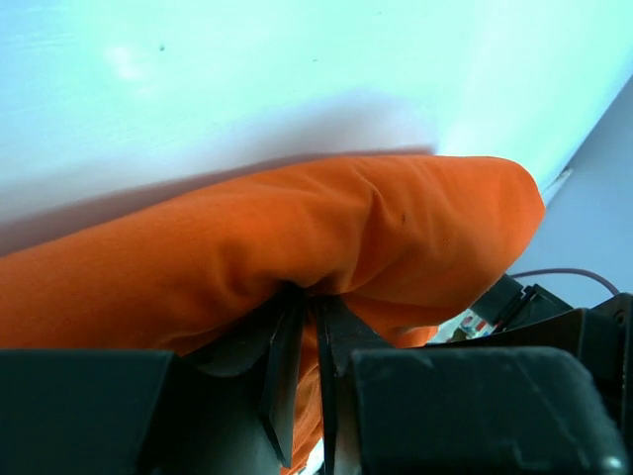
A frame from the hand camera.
[request] does the surface at (x=275, y=415) exceed 3 centimetres in distance from the camera
[reply] yes
[request] Estimate depth: the surface at (x=593, y=237). Roughly is fine.
[reply] about 65 centimetres
[request] Quick one: depth of the surface at (x=37, y=132)? Roughly is fine.
[reply] about 6 centimetres
[request] how far away is the surface at (x=37, y=132) from the surface at (x=284, y=321)
Roughly is fine.
[reply] about 7 centimetres
